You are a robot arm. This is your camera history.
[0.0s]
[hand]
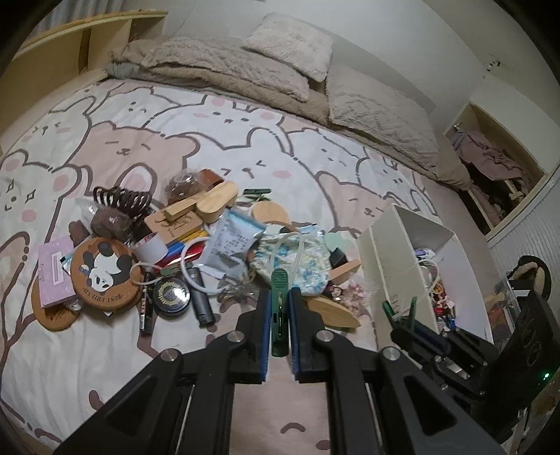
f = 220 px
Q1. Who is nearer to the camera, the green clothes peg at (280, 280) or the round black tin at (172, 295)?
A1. The green clothes peg

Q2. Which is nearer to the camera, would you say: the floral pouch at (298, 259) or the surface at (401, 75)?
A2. The floral pouch at (298, 259)

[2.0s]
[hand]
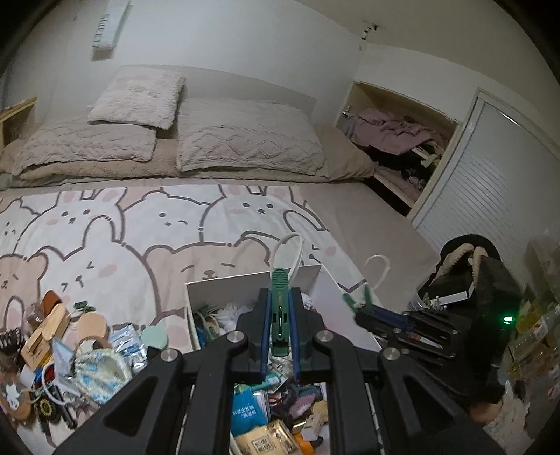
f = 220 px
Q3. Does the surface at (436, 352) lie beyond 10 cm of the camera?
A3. Yes

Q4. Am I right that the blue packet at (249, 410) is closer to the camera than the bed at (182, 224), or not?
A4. Yes

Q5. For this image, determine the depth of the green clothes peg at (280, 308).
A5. Approx. 11.3 cm

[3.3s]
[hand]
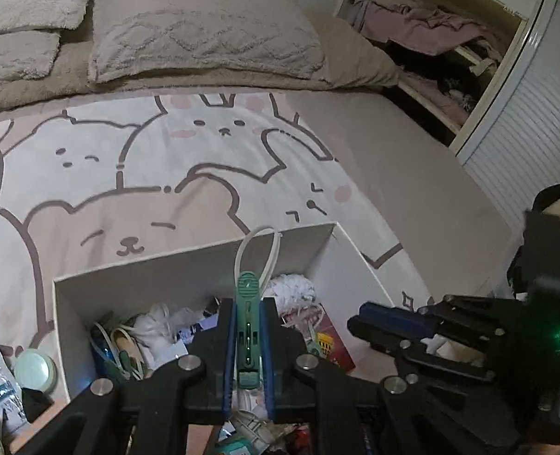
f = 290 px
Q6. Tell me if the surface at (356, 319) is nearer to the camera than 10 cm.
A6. No

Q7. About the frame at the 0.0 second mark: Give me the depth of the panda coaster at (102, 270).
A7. Approx. 19.0 cm

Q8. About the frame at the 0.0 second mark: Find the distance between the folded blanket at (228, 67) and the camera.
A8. Approx. 58.3 cm

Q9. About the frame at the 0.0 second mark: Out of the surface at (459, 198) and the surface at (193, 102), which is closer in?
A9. The surface at (193, 102)

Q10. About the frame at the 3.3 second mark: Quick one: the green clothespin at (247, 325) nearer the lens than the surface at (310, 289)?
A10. Yes

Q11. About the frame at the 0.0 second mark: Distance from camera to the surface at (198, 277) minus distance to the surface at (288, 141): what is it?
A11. Approx. -29.1 cm

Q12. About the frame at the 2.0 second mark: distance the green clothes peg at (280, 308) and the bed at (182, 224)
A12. Approx. 51.4 cm

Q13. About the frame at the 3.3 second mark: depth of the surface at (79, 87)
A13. Approx. 47.7 cm

